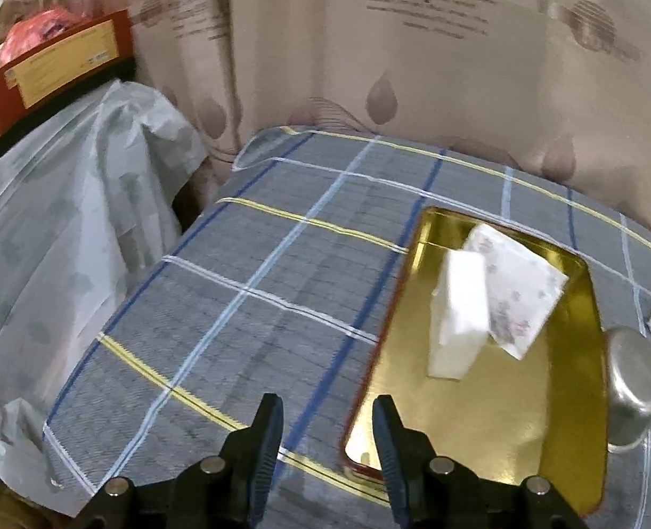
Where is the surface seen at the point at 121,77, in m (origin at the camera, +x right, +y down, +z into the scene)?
(-0.444, -0.439, 0.538)

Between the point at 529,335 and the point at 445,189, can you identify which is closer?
the point at 529,335

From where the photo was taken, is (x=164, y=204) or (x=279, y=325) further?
(x=164, y=204)

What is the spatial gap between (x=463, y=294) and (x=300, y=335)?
0.421 ft

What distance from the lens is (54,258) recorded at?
1.628 feet

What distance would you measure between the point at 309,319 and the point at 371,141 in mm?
336

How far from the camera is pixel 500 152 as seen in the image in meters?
0.430

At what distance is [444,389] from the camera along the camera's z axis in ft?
0.704

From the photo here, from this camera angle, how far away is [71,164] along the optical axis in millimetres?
486

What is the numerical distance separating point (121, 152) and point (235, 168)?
12.48 inches

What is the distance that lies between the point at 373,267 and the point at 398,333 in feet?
0.252

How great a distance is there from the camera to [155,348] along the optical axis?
0.244 m

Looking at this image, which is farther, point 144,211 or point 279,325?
point 144,211

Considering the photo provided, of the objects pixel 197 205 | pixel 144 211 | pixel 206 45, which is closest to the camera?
pixel 206 45

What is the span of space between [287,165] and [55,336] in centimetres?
59.1

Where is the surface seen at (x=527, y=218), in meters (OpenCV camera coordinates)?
(0.253, -0.067, 0.355)

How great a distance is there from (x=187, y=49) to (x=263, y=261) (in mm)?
372

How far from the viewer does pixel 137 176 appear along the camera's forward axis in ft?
2.040

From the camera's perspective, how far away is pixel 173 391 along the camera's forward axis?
21.7cm

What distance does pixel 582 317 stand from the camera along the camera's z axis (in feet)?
0.730

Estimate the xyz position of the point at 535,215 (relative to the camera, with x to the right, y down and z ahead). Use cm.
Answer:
(27.1, -7.4, 36.0)

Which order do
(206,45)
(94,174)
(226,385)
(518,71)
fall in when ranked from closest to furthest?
(226,385) < (518,71) < (206,45) < (94,174)

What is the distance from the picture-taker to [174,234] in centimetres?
77.8
